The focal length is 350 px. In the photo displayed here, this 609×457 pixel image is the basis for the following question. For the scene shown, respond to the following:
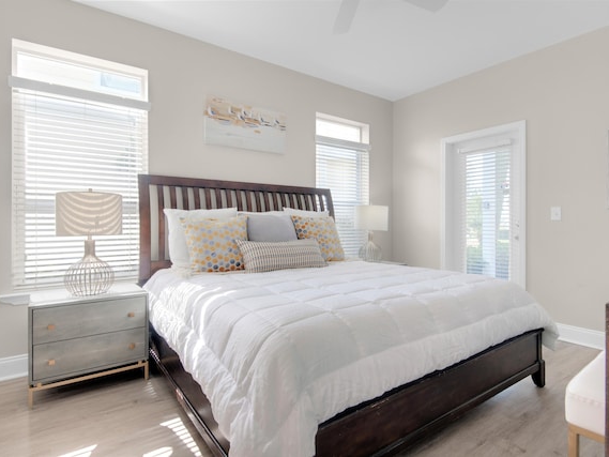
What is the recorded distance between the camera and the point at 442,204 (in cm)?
413

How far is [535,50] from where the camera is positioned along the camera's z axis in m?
3.33

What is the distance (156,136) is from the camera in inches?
117

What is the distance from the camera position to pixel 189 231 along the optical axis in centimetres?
254

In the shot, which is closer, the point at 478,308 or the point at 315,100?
the point at 478,308

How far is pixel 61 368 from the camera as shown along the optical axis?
2.08 metres

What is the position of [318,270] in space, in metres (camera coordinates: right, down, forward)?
(0.10, 0.30, 2.56)

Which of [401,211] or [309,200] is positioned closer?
[309,200]

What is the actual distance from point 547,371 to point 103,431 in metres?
2.79

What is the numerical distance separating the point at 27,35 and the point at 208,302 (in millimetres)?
2390

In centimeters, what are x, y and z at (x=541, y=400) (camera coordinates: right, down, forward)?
(137, 100, 204)

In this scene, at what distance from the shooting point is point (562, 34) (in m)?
3.07

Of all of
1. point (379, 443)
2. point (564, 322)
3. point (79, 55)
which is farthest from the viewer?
point (564, 322)

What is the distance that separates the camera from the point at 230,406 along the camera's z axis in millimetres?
1215

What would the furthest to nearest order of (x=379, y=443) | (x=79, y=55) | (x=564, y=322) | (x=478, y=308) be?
(x=564, y=322), (x=79, y=55), (x=478, y=308), (x=379, y=443)

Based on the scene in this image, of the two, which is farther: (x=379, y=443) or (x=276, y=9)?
(x=276, y=9)

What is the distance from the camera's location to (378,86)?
4.21m

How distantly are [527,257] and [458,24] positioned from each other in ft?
7.28

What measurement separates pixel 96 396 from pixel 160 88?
2357mm

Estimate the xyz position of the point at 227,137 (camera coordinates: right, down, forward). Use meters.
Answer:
(-0.72, -0.85, 3.31)

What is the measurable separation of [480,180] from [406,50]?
1.62 m

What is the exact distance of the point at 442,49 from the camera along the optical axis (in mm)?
3319

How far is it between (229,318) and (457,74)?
12.4 feet
